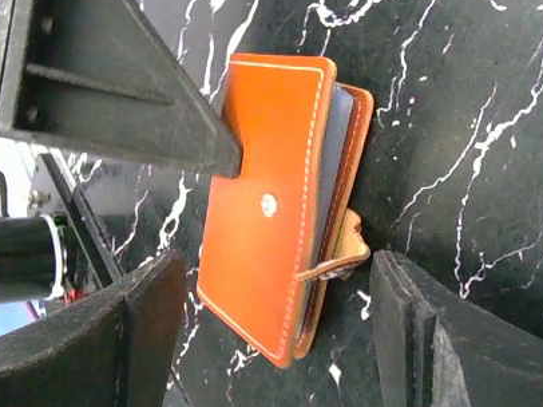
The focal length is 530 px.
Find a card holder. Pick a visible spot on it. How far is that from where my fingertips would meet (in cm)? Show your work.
Where the fingertips would meet: pixel (277, 260), depth ≈ 14.9 cm
Card holder: pixel (268, 265), depth ≈ 18.9 cm
Forward = object depth - fingertip depth = 18.9 - 14.9 = 4.0 cm
Right of the fingertips ≈ -0.5 cm
Down from the fingertips ≈ 0.7 cm
Straight-line distance = √(forward² + right² + down²) = √(4.0² + (-0.5)² + 0.7²) = 4.1 cm
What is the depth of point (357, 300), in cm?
18.7
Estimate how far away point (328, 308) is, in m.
0.20
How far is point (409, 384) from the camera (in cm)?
10.5
